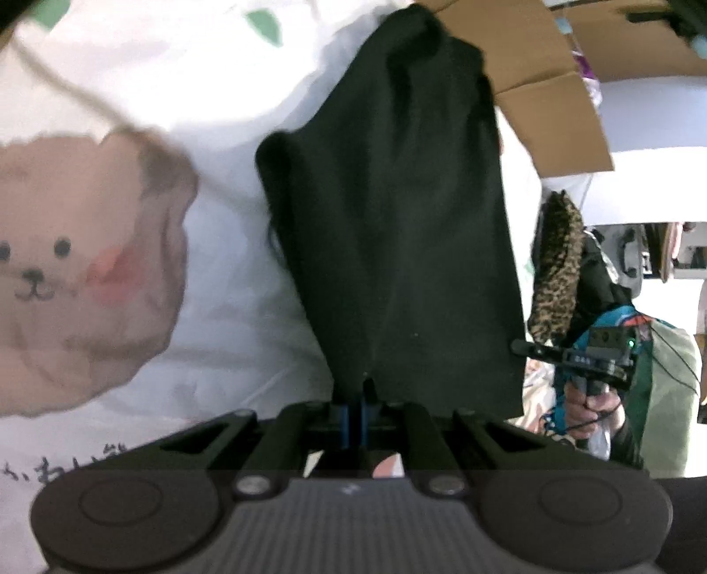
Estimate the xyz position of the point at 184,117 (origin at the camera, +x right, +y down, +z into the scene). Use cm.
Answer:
(-12.5, -14.3, 18.3)

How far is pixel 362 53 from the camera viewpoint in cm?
22.6

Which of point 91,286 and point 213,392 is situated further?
point 213,392

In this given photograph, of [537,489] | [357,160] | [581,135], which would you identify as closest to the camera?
[537,489]

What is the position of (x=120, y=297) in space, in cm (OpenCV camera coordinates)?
(-14.0, -0.8, 15.7)

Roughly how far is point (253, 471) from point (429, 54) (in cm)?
42.2

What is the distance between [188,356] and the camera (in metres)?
0.19

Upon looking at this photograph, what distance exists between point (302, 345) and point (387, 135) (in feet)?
0.61

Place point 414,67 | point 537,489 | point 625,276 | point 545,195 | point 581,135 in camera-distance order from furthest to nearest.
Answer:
point 625,276
point 545,195
point 581,135
point 414,67
point 537,489

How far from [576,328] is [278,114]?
0.81 m

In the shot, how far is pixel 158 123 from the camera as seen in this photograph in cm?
17.0

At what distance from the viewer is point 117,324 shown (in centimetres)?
15.5

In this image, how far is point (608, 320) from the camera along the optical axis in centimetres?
61.5

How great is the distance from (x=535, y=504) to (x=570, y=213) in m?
0.73

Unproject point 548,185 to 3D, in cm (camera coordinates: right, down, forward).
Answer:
(46.7, -30.6, 64.2)

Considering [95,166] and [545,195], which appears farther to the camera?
[545,195]

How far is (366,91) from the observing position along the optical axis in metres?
0.22

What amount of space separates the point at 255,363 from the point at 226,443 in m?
0.16

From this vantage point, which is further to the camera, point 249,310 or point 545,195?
point 545,195

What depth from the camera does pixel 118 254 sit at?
0.16 metres

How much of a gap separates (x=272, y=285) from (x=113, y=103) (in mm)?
194

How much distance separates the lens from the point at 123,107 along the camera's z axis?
0.15m

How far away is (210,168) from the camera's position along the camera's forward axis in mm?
200
